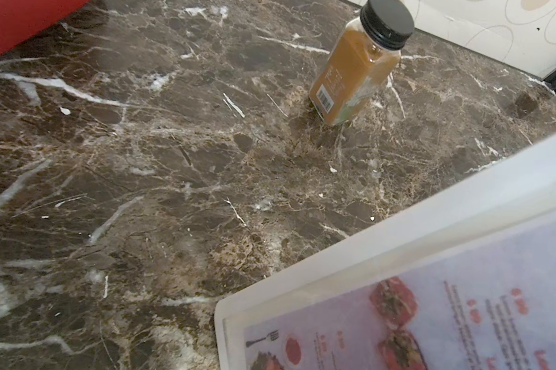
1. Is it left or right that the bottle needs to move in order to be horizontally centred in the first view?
left
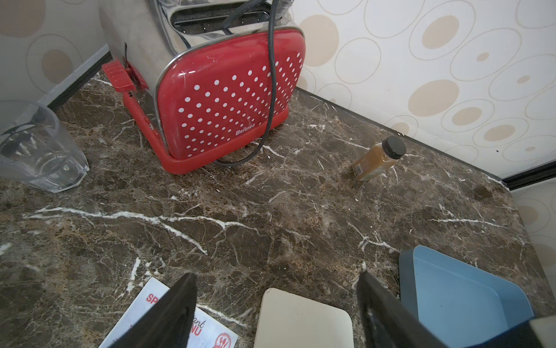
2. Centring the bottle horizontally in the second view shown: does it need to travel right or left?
left
